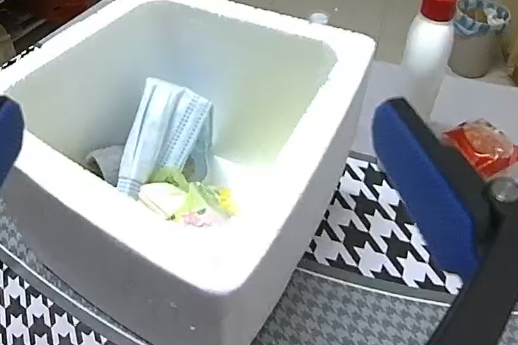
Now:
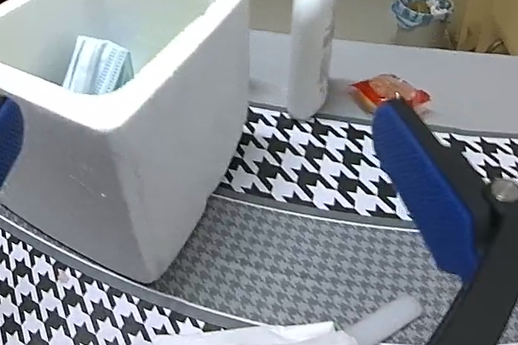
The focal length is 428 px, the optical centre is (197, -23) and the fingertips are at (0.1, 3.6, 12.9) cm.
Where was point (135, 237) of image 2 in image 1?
out of view
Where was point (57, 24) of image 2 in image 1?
[122, 61]
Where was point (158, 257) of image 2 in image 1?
out of view
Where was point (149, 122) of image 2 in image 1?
[265, 262]
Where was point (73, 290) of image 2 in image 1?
out of view
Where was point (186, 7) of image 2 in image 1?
[286, 56]
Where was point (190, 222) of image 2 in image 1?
[270, 307]
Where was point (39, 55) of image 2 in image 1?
[99, 100]
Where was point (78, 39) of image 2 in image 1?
[148, 83]
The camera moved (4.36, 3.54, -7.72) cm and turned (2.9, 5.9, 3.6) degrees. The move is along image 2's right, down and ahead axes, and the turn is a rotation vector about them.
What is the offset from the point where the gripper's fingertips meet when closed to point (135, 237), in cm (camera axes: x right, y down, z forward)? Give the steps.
In image 1: out of view, so can't triangulate
Depth ≈ 21.1 cm
Right of the camera ≈ -3.6 cm
Down from the camera ≈ 14.9 cm
From the fingertips = (right, down, depth) - fingertips = (-3.6, 14.9, 21.1) - (0.1, 3.6, 12.9) = (-3.7, 11.3, 8.2) cm
Between the fingers? no
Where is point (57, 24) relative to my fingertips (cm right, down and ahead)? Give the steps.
In image 1: (122, 61)
Lens distortion: small
Corrected for the turn = (122, 61) rotated by (-2.9, -5.9, -3.6) degrees = (81, 92)
Parallax in y = 92 - 24 = 68 px
Pixels from centre = 92 - (-23) = 115 px
Depth = (focal length × move down - pixels from centre × move ahead) / parallax = (428 × 3.54 - 115 × (-7.72)) / 68 = (1515.12 - (-887.8)) / 68 = 2402.92 / 68 = 35.3 cm
Right of the camera ≈ -12.1 cm
Down from the camera ≈ 4.0 cm
From the fingertips = (right, down, depth) - fingertips = (-12.1, 4.0, 35.3) - (0.1, 3.6, 12.9) = (-12.2, 0.4, 22.4) cm
Between the fingers? no
